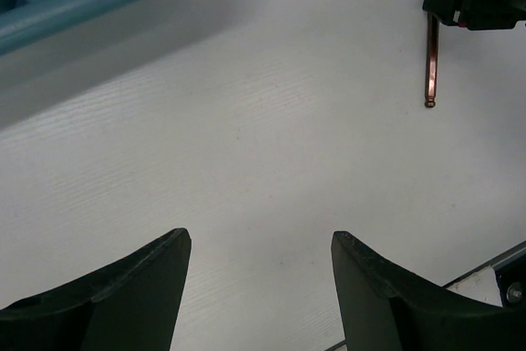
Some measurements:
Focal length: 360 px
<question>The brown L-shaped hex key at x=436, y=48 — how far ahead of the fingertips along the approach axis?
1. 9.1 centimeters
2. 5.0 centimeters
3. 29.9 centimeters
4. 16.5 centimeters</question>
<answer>3</answer>
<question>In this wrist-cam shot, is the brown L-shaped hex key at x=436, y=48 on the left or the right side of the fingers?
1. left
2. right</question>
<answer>2</answer>
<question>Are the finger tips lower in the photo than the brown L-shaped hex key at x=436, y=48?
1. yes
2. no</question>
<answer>1</answer>
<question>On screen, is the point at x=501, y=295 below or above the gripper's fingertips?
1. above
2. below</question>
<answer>2</answer>
